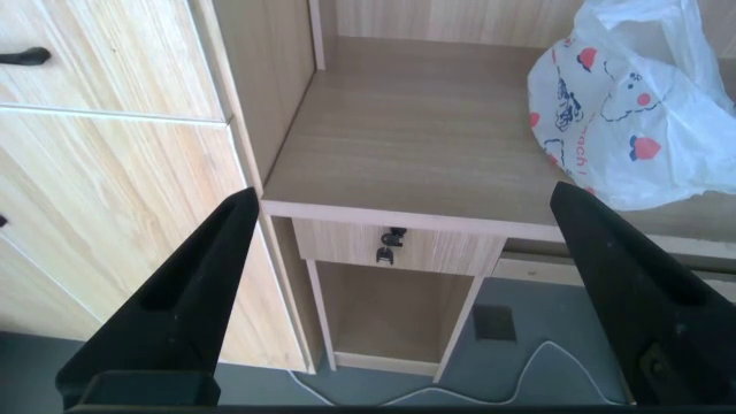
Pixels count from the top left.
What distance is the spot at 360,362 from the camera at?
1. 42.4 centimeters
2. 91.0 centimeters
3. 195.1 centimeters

2. 91.0 centimeters

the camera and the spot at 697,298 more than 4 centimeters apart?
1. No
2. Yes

2. Yes

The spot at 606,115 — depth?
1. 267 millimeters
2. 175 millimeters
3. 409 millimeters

3. 409 millimeters

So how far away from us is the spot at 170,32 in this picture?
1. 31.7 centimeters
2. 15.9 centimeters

1. 31.7 centimeters

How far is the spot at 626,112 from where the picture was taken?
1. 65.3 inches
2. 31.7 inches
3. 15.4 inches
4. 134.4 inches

3. 15.4 inches

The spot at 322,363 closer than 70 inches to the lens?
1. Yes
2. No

1. Yes

